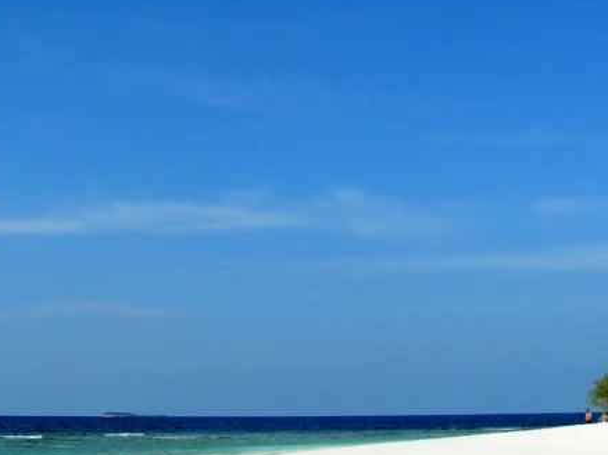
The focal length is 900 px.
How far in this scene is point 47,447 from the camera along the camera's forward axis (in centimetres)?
5093

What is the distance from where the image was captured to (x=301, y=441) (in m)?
58.1

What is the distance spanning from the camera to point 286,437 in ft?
229

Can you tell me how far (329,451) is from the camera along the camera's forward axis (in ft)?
101

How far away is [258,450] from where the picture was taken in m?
44.2

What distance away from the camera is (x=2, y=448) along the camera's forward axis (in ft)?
159
